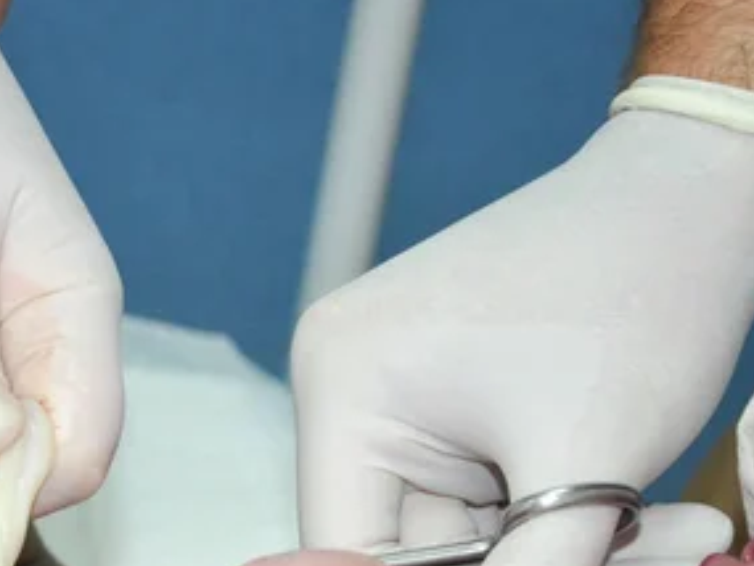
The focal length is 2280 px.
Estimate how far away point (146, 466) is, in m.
0.736
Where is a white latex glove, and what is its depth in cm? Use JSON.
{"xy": [554, 345], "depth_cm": 49.3}
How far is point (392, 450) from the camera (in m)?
0.503
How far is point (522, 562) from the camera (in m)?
0.460
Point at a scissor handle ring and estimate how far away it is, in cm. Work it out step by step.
Pixel: (578, 501)
Endpoints: (503, 511), (644, 501)
Size in the image = √((644 - 503)² + (511 - 501)²) = 141 px
True size ≈ 2.9 cm
Depth = focal length · true size / size in the image = 2280 · 2.9 / 141 = 46.9 cm
